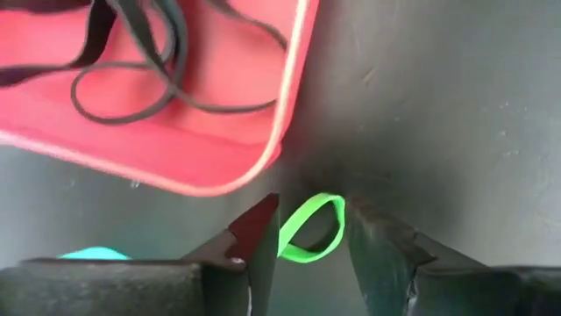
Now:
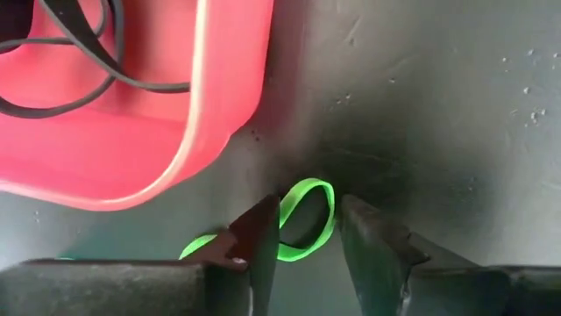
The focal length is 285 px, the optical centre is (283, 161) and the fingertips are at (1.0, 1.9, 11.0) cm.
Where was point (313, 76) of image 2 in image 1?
[333, 110]
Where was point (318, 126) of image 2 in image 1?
[335, 150]
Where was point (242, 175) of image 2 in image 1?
[265, 187]
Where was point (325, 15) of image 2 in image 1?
[345, 64]
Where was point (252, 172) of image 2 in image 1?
[274, 185]
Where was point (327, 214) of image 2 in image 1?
[338, 226]
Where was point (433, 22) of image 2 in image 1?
[428, 76]
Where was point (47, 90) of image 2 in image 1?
[107, 106]
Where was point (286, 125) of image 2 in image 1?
[307, 147]
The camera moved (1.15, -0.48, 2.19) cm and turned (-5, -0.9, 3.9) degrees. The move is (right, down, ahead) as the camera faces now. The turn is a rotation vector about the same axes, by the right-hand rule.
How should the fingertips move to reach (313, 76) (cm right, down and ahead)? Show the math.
Match in image 1: (333, 110)
Lens distortion: small
Corrected for the turn = (333, 110) rotated by (5, 0.9, -3.9) degrees = (334, 80)
Shift in x = 334 - 313 = 21 px
Pixels from centre = 334 - 283 = 51 px
Depth = (focal length * move right - pixels from centre * move ahead) / shift = (285 * 1.15 - 51 * 2.19) / 21 = (327.75 - 111.69) / 21 = 216.06 / 21 = 10.3 cm
Right of the camera = (x - centre x) * depth / focal length = (313 - 283) * 10.3 / 285 = 1.1 cm
Down from the camera = (y - centre y) * depth / focal length = (76 - 161) * 10.3 / 285 = -3.1 cm
From the fingertips = (right, down, depth) - fingertips = (1.1, -3.1, 10.3) - (1.0, 1.9, 11.0) = (0.1, -5.0, -0.7) cm
Between the fingers? no
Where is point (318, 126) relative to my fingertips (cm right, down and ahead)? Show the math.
Match in image 1: (335, 150)
Lens distortion: small
Corrected for the turn = (335, 150) rotated by (5, 0.9, -3.9) degrees = (338, 121)
Shift in x = 338 - 318 = 20 px
Pixels from centre = 338 - 283 = 55 px
Depth = (focal length * move right - pixels from centre * move ahead) / shift = (285 * 1.15 - 55 * 2.19) / 20 = (327.75 - 120.45) / 20 = 207.3 / 20 = 10.4 cm
Right of the camera = (x - centre x) * depth / focal length = (318 - 283) * 10.4 / 285 = 1.3 cm
Down from the camera = (y - centre y) * depth / focal length = (126 - 161) * 10.4 / 285 = -1.3 cm
From the fingertips = (right, down, depth) - fingertips = (1.3, -1.3, 10.4) - (1.0, 1.9, 11.0) = (0.3, -3.2, -0.6) cm
Between the fingers? no
